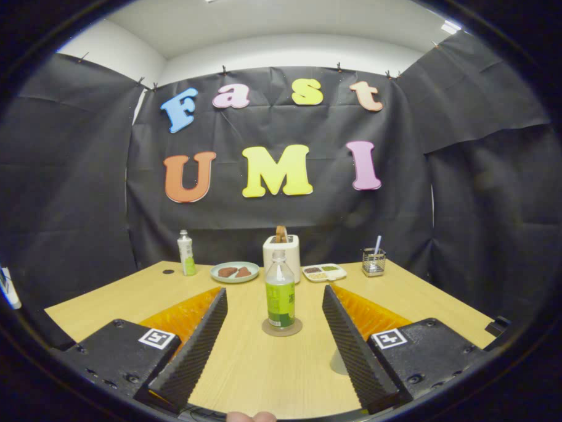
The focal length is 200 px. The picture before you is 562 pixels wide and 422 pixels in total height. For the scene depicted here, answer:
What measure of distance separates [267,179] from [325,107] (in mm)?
590

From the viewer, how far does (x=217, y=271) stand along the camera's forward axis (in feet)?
2.490

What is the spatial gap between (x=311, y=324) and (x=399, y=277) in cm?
42.5

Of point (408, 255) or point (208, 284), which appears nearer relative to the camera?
point (208, 284)

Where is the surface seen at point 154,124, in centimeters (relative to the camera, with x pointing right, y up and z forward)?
(-80.1, 64.1, 96.2)

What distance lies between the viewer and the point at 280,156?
0.971 m

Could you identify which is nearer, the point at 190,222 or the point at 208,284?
the point at 208,284

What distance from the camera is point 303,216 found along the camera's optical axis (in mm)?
936

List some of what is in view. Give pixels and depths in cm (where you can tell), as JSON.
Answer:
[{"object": "round brown coaster", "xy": [282, 327], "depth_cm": 36.1}, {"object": "white utensil", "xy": [374, 260], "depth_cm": 65.9}, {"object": "green label", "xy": [280, 291], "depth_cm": 36.4}, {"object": "light wooden table", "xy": [254, 373]}]

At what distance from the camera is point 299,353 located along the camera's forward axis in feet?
0.903

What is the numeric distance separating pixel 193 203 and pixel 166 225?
0.696 ft

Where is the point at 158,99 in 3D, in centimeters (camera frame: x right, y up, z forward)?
(-86.5, 92.1, 99.0)

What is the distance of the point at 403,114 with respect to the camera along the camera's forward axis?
90.2 centimetres

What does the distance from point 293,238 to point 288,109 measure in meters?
0.799

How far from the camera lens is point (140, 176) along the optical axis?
0.928 meters

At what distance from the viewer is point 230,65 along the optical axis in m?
0.994

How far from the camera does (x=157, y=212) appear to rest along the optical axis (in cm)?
94.2

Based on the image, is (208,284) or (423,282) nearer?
(423,282)
